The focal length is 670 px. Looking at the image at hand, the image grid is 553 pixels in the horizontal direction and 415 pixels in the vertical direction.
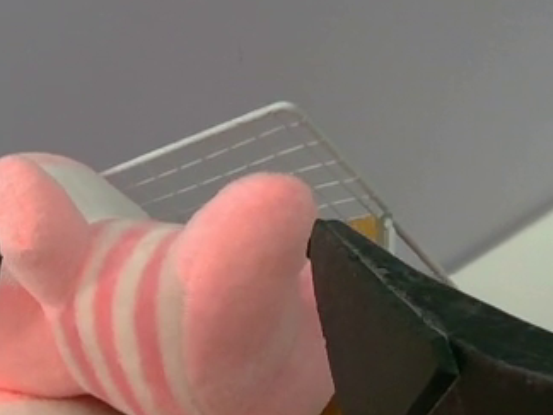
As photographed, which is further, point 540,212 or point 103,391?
point 540,212

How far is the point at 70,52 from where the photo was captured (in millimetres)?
460

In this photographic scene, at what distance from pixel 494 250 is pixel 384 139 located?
208 millimetres

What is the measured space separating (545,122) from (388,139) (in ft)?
0.495

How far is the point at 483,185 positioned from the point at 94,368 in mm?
541

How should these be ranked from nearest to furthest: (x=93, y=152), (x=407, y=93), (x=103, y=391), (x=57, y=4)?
(x=103, y=391), (x=57, y=4), (x=93, y=152), (x=407, y=93)

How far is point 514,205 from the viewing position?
70.5 cm

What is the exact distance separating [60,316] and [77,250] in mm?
22

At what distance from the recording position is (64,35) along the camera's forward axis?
1.477ft

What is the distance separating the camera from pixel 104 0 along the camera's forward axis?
44.2cm

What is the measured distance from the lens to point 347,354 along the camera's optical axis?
131 mm

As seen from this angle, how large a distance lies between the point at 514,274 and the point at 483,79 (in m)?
0.215

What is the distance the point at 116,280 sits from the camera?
18.8 centimetres

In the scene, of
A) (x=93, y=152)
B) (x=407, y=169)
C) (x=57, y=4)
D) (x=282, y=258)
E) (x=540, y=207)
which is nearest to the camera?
(x=282, y=258)

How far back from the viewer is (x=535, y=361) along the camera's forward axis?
0.076 meters

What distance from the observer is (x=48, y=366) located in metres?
0.215

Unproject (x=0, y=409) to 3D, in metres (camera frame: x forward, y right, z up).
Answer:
(0.211, -0.089, -0.066)

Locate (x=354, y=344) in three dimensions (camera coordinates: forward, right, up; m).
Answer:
(0.125, 0.013, -0.024)

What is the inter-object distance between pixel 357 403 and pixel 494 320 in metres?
0.038

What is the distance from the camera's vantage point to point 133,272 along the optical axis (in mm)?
186

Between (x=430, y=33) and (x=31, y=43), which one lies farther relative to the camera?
(x=430, y=33)

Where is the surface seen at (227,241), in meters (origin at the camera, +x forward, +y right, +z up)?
(0.172, -0.013, -0.009)

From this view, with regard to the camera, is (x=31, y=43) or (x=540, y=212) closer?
(x=31, y=43)
